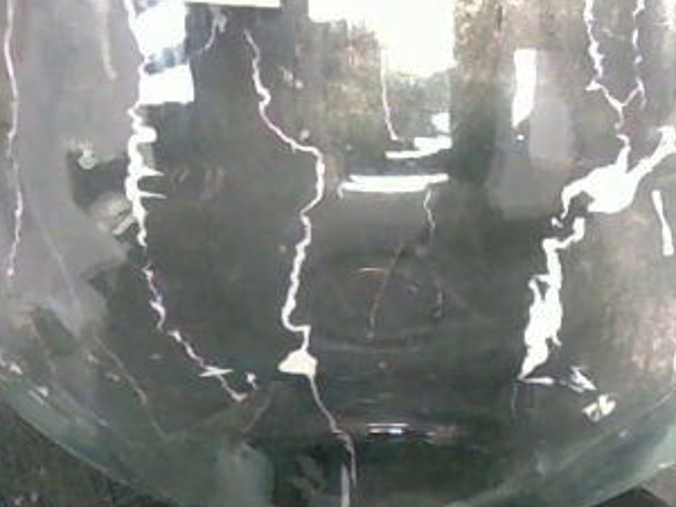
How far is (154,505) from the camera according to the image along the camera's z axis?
0.339 ft

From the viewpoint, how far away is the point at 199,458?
0.101 meters

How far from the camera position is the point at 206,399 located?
9.8 centimetres

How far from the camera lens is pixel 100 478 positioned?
0.531ft

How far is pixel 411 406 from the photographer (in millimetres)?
94

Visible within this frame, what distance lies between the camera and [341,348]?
0.093 m

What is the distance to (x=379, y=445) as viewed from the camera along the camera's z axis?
0.315ft
